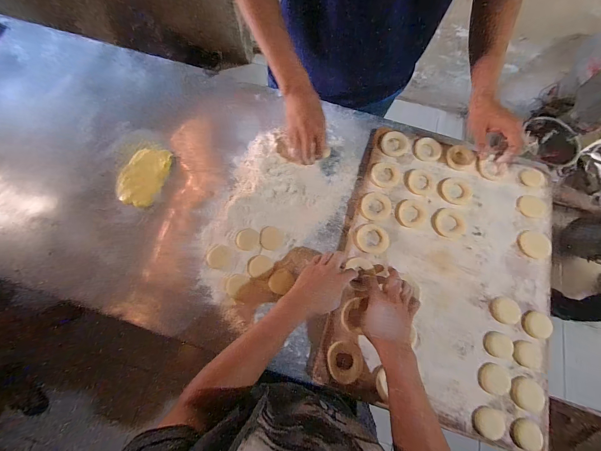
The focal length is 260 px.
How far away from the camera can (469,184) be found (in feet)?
1.992

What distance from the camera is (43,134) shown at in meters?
0.640

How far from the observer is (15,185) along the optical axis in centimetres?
60.2

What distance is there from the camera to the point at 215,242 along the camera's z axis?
0.565m

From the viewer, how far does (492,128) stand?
0.549m

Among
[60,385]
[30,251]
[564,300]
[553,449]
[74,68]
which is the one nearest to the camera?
[60,385]

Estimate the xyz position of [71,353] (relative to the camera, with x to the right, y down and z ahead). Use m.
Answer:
(-0.395, 0.222, 0.456)

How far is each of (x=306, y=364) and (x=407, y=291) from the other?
0.237 m

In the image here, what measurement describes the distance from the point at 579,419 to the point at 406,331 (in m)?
1.361

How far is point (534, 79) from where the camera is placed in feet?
4.501

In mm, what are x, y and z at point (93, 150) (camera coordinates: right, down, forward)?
(-497, -179, 634)

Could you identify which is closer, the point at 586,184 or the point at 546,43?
the point at 546,43

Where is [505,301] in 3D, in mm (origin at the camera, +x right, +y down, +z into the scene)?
(416, 154, 536)

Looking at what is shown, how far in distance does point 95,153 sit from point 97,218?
0.162 meters

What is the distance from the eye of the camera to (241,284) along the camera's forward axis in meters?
0.544

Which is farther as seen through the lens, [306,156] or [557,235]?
[557,235]

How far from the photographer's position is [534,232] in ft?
1.886

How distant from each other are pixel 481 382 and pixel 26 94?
1237 millimetres

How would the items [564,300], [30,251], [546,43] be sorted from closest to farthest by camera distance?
[30,251] → [546,43] → [564,300]

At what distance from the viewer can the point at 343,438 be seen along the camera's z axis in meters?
0.346

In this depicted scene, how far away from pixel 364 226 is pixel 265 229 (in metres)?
0.217

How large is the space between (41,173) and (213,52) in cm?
111.1
